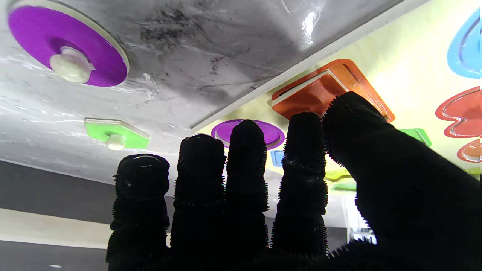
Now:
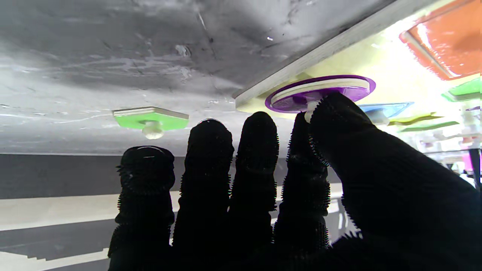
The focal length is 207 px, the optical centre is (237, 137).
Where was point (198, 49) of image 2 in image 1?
[158, 79]
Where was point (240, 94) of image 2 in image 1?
[193, 121]
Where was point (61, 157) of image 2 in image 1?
[14, 166]
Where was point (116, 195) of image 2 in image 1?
[58, 218]
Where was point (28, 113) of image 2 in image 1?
[11, 105]
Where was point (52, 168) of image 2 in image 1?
out of view
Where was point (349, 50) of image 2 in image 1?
[253, 98]
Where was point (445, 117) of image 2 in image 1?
hidden
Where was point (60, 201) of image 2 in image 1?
out of view
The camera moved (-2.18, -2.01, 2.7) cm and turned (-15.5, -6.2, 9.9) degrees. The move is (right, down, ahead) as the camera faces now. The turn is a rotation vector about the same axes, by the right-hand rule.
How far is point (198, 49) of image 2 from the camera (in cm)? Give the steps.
In image 1: (158, 79)
Lens distortion: small
Corrected for the turn = (158, 79) rotated by (15.5, 6.2, -9.9) degrees = (161, 30)
Parallax in x = 161 - 198 = -37 px
Pixels from centre = 161 - 237 = -76 px
Depth = (focal length * move right - pixels from centre * move ahead) / parallax = (207 * (-2.18) - (-76) * 2.7) / (-37) = (-451.26 - (-205.2)) / (-37) = -246.06 / (-37) = 6.7 cm
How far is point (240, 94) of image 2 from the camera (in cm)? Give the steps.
In image 1: (193, 121)
Lens distortion: small
Corrected for the turn = (193, 121) rotated by (15.5, 6.2, -9.9) degrees = (207, 69)
Parallax in x = 207 - 240 = -33 px
Pixels from centre = 207 - 237 = -30 px
Depth = (focal length * move right - pixels from centre * move ahead) / parallax = (207 * (-2.18) - (-30) * 2.7) / (-33) = (-451.26 - (-81)) / (-33) = -370.26 / (-33) = 11.2 cm
